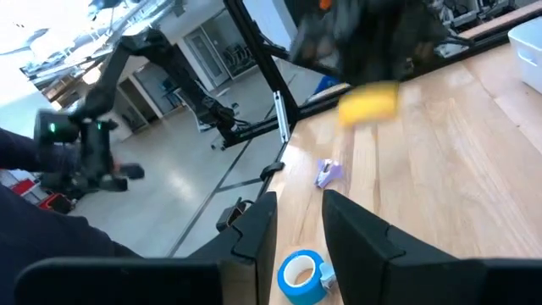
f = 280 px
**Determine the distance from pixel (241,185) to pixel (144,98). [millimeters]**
3238 mm

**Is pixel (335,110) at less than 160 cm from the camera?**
Yes

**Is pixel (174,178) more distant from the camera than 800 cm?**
No

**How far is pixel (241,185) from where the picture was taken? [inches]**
Around 101.7 in.

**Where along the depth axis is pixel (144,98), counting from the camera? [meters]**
It's 4.816 m away.

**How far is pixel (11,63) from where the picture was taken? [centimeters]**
Close to 400.5 cm.

